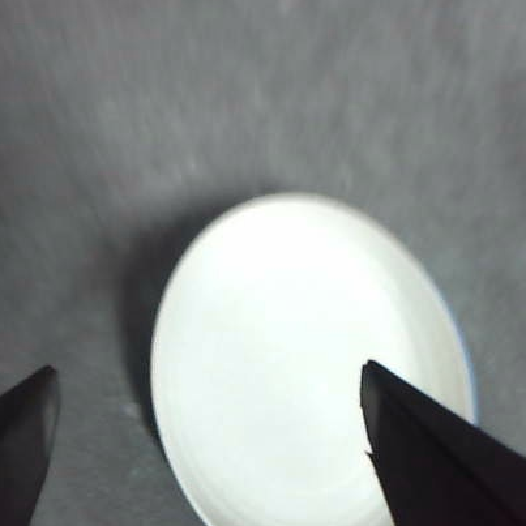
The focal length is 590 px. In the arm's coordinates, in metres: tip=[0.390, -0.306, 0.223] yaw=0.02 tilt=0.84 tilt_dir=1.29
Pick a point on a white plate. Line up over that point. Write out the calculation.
White plate: pixel (307, 370)
Where the gripper would land: (92, 459)
Offset right in the picture: about 0.119 m
Offset up in the picture: about 0.050 m
Picture right, in the arm's axes = (cos(yaw), sin(yaw)) = (cos(0.02), sin(0.02)) = (1.000, 0.020)
Picture up, in the arm's axes = (-sin(yaw), cos(yaw)) = (-0.020, 1.000)
Move = offset right * picture right + offset up * picture up = 0.119 * (1.000, 0.020) + 0.050 * (-0.020, 1.000) = (0.118, 0.052) m
New position = tip + move = (0.390, -0.306) + (0.118, 0.052) = (0.508, -0.254) m
Distance to move = sqrt(0.118^2 + 0.052^2) = 0.129 m
Lined up already (within 0.02 m)? 0.129 >= 0.02, so no
